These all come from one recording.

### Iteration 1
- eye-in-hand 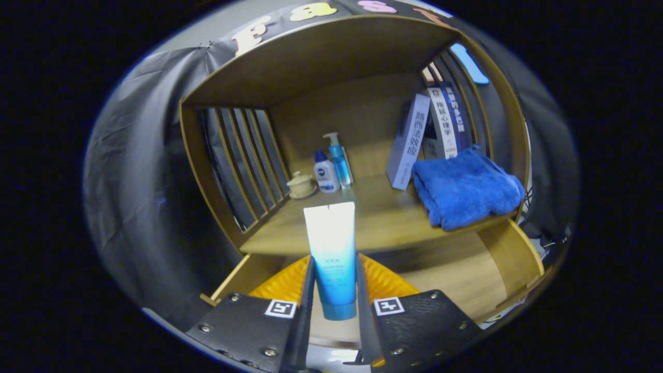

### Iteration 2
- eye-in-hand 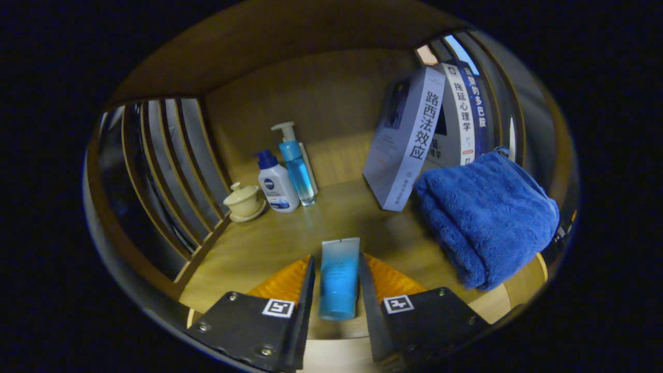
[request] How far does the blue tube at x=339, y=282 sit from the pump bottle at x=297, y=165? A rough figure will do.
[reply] About 24 cm.
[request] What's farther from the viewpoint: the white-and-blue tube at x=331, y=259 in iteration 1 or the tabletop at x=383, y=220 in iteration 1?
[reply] The tabletop.
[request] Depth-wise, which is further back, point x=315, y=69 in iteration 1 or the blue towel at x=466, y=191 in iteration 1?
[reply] Point x=315, y=69 in iteration 1.
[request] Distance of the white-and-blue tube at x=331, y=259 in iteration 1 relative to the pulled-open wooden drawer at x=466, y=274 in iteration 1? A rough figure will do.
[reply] About 27 cm.
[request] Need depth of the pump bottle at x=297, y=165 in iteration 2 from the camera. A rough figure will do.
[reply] About 30 cm.
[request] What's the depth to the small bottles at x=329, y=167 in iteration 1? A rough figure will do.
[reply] About 46 cm.
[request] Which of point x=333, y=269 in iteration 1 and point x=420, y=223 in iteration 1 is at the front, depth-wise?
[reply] Point x=333, y=269 in iteration 1.
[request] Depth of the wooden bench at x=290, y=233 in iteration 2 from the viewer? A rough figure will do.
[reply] About 26 cm.
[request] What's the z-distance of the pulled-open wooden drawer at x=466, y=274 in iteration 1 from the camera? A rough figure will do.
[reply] About 20 cm.
